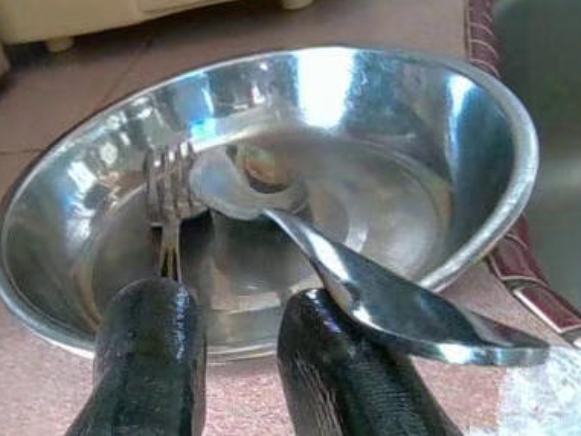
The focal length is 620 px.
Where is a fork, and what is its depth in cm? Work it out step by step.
Position in the image: (173, 203)
Opposite edges: (147, 217), (204, 206)
Size in pixels = sqrt((204 - 147)^2 + (217 - 206)^2) = 58 px
Actual size ≈ 2.1 cm
Distance from the camera = focal length * actual size / size in pixels = 620 * 2.1 / 58 = 22.4 cm
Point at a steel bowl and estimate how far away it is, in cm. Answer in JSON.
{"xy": [409, 147], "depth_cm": 21.1}
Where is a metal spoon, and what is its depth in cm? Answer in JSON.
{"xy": [406, 317], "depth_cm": 8.2}
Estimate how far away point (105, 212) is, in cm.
22.4
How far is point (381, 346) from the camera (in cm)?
7.8
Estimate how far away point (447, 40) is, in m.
0.285
